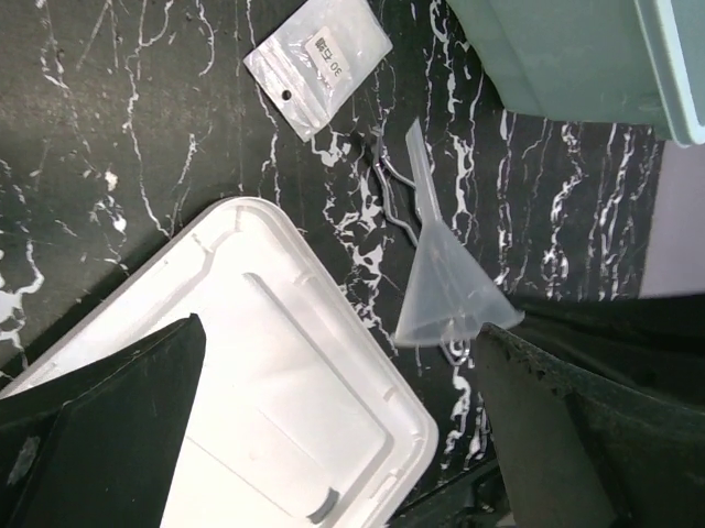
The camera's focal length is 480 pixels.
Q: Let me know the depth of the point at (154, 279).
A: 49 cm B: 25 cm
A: B: 25 cm
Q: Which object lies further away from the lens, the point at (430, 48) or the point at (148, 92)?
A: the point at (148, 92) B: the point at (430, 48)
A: B: the point at (430, 48)
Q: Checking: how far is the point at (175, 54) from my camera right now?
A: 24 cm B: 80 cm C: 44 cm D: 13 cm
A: A: 24 cm
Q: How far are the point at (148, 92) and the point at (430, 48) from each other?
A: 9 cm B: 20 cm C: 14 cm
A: B: 20 cm
